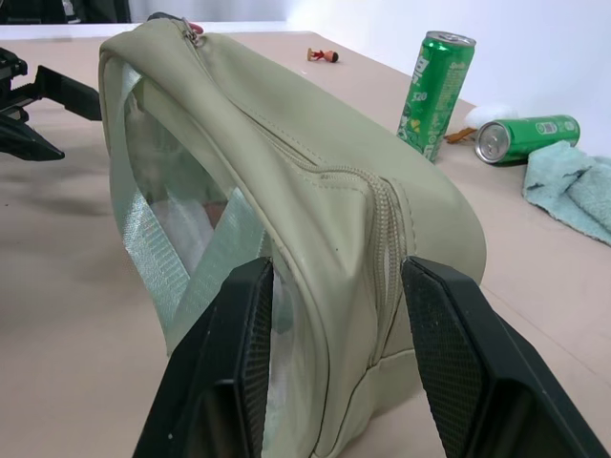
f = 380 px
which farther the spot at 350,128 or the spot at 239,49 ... the spot at 239,49
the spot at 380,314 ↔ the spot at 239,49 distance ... 5.4in
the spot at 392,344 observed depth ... 5.3in
